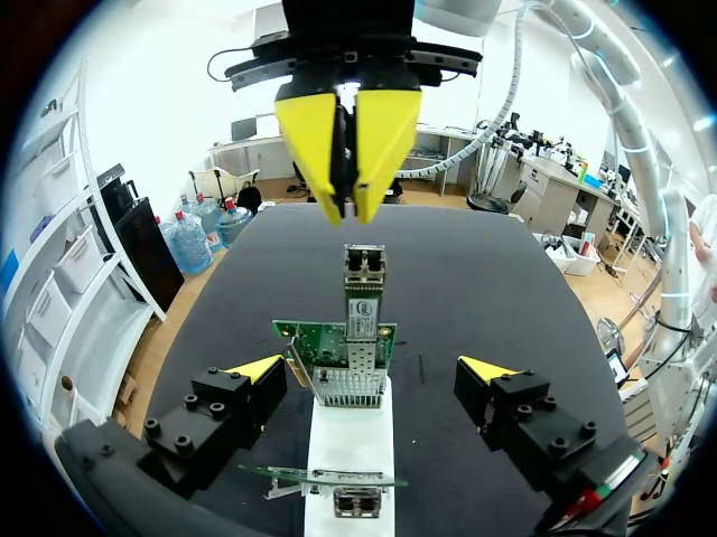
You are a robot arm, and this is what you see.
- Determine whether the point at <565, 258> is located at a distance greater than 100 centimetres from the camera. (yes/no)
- Yes
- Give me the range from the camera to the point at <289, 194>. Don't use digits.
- Two hundred fifty-one centimetres
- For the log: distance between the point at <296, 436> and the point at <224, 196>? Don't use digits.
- One hundred ninety-nine centimetres
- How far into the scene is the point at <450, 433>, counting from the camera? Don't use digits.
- Nineteen centimetres
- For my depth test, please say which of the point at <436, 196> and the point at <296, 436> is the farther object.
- The point at <436, 196>
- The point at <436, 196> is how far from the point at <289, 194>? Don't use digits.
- One hundred sixty-nine centimetres
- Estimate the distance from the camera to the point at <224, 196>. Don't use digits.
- One hundred sixty-one centimetres
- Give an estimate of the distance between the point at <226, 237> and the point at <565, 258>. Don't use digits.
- Two hundred forty-nine centimetres
